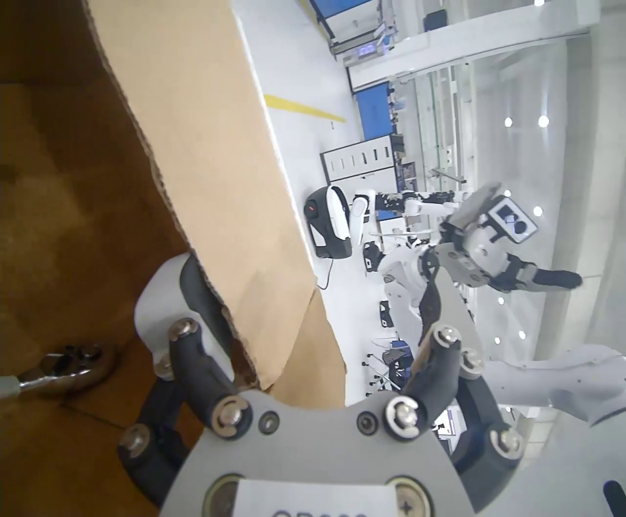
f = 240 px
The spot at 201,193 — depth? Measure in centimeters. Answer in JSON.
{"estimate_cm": 11.1}
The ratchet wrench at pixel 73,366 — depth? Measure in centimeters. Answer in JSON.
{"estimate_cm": 15.2}
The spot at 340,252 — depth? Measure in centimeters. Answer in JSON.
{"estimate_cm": 227.2}
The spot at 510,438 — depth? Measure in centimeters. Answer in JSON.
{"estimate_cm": 6.3}
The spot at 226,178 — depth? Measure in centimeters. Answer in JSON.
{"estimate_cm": 13.1}
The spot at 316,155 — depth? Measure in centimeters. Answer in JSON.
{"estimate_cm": 282.2}
